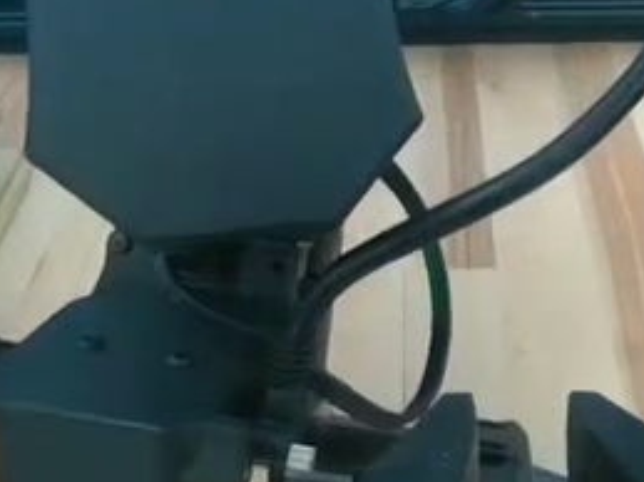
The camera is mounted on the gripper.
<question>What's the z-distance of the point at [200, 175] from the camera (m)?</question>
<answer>0.136 metres</answer>
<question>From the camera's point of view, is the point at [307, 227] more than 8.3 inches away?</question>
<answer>Nope</answer>
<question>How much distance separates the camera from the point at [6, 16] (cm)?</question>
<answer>59.1 centimetres</answer>
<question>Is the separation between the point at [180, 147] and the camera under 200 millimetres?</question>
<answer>Yep</answer>
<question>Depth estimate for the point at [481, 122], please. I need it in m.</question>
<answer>0.462 metres</answer>
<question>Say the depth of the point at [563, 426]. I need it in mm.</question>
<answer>302 millimetres</answer>
